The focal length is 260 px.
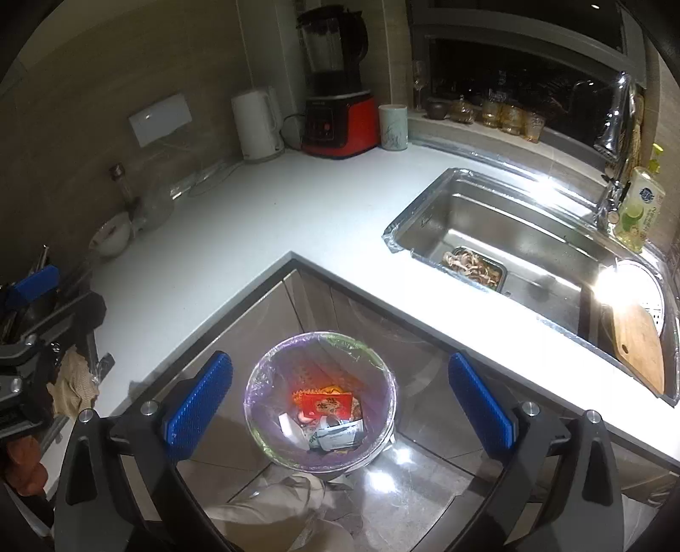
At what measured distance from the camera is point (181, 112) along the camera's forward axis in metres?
0.570

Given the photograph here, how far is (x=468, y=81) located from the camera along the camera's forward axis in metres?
0.615

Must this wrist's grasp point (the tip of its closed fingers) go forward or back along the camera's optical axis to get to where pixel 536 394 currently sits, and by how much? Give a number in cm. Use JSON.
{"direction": "forward", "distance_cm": 11.7}

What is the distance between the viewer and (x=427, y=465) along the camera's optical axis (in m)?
0.831

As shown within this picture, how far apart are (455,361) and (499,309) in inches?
10.60

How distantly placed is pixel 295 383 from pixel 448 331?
1.224 ft

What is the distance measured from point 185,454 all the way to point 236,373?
0.463 m

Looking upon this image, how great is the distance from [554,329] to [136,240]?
0.963 meters

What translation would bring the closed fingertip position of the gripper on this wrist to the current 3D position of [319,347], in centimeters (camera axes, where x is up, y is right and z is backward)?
(-9.7, -3.9, -37.3)

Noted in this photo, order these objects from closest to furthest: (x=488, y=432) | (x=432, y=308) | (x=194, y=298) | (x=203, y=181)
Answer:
(x=488, y=432) < (x=432, y=308) < (x=194, y=298) < (x=203, y=181)

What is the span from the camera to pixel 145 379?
29.6cm

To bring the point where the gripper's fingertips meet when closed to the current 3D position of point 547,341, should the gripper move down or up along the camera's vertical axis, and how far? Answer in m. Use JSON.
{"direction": "down", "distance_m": 0.048}

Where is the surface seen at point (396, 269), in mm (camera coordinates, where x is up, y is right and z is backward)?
(15, 86, -388)

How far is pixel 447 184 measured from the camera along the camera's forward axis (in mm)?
585

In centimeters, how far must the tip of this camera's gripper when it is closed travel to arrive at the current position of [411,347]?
30.3

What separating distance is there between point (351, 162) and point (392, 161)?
0.382ft

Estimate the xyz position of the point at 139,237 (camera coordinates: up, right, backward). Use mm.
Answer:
(120, -575, -588)

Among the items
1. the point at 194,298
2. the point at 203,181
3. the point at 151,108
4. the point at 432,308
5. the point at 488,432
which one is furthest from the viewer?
the point at 203,181

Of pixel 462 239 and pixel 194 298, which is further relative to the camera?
pixel 462 239

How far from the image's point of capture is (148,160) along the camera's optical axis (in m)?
0.586

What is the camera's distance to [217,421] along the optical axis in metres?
0.492

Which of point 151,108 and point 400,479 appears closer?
point 151,108

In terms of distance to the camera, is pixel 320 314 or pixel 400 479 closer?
pixel 320 314

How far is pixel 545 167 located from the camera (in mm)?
505

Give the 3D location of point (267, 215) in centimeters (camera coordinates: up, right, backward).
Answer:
(13.7, -15.4, -53.7)

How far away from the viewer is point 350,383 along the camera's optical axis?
55.3 centimetres

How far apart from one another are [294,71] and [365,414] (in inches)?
39.24
